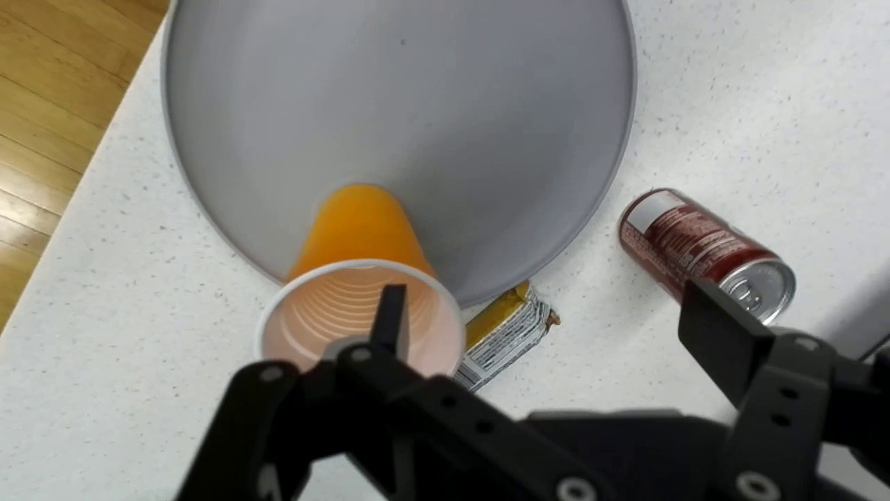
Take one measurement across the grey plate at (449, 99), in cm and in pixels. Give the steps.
Real size ≈ 26.3 cm
Opposite edges: (176, 153), (621, 153)
Size in the image = 621 - 176 = 445 px
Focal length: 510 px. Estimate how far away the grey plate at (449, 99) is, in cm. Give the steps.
Depth = focal length × real size / size in the image = 510 × 26.3 / 445 = 30.1 cm
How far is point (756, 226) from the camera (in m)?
0.39
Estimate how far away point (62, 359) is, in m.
0.34
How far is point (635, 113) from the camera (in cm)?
33.0
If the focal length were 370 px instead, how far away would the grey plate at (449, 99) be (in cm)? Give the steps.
Depth = focal length × real size / size in the image = 370 × 26.3 / 445 = 21.9 cm
